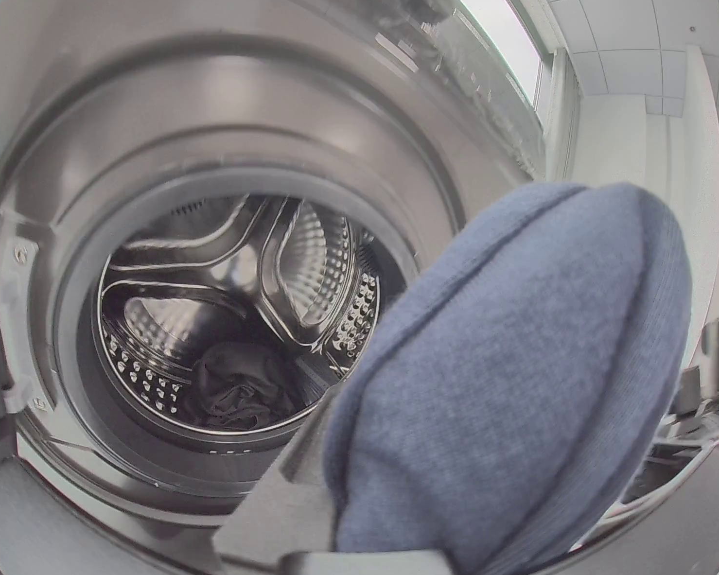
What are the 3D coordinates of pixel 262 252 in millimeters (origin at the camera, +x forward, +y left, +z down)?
(413, 167, -57)

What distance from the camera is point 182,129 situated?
0.340 ft

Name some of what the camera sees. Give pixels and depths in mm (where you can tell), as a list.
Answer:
- shirt (515,373)
- dark garment (238,388): 316 mm

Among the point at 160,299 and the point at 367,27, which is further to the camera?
the point at 160,299

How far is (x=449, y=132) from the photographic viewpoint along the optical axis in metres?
0.182

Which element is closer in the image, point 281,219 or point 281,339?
point 281,219

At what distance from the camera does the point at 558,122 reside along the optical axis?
1380 mm

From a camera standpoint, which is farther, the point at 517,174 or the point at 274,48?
the point at 517,174

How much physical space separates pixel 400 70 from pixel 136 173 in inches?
7.21

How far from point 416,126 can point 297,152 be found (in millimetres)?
96

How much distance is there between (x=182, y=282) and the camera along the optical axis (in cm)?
37.0

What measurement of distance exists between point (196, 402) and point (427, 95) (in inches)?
16.99

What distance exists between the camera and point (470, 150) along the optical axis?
201mm

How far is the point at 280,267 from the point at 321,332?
0.649 ft

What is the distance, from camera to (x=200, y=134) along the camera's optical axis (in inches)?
4.33

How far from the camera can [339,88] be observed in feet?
0.438

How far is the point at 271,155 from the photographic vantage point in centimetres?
13.4

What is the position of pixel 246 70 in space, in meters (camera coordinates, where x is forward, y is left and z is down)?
(0.104, 0.065, -0.121)
